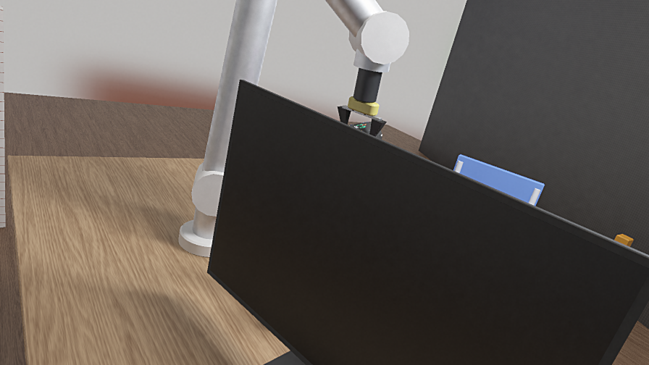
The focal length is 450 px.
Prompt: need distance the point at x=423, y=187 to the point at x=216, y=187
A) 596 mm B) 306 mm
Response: A)

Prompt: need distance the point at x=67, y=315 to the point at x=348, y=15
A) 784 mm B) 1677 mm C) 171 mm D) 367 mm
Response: A)

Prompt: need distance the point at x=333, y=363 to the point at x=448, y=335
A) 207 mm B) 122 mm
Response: A)

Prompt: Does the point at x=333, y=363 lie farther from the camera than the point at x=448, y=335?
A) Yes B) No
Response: A)

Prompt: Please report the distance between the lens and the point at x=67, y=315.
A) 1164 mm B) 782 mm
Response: B)

